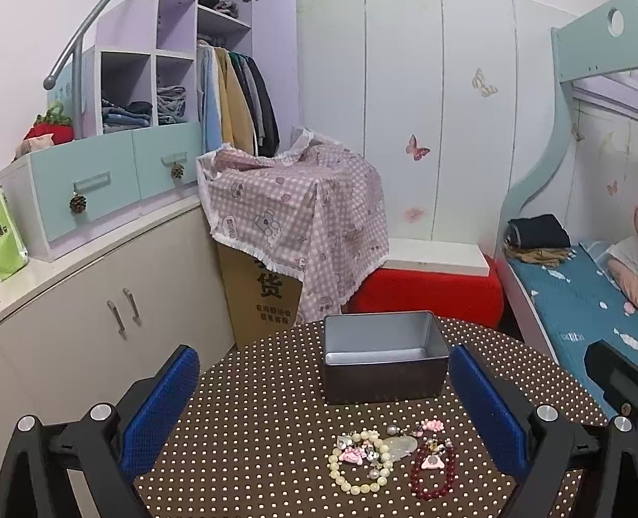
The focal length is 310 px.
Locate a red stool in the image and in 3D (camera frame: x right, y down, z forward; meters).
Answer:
(426, 291), at (0.505, 0.152, 1.401)

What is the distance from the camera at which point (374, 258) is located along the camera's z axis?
142.2 cm

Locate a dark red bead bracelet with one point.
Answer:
(434, 470)

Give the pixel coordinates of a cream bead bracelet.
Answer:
[359, 462]

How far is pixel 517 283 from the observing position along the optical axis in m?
1.167

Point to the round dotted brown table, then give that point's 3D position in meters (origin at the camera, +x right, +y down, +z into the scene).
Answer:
(250, 477), at (-0.070, 0.217, 0.249)

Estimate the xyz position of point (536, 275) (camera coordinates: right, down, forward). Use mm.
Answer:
(962, 71, 1137)

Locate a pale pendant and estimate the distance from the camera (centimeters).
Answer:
(399, 447), 26.9 centimeters

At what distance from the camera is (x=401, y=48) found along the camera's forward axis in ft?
4.206

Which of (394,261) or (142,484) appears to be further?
(394,261)

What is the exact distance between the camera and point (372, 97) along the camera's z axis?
1.436m

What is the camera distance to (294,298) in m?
1.148

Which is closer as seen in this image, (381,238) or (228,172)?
(228,172)

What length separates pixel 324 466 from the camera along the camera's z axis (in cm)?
26.2

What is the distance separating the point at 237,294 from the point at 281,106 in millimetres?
996

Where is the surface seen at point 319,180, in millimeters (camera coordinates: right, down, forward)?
(2, -242, 941)

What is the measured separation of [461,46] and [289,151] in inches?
41.74

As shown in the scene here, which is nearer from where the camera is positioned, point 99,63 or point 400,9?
point 99,63

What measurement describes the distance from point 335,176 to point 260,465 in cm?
94.2

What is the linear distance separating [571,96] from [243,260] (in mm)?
1810

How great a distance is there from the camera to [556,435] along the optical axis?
50mm

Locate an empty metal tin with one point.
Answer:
(383, 356)

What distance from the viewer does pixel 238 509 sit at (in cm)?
21.6
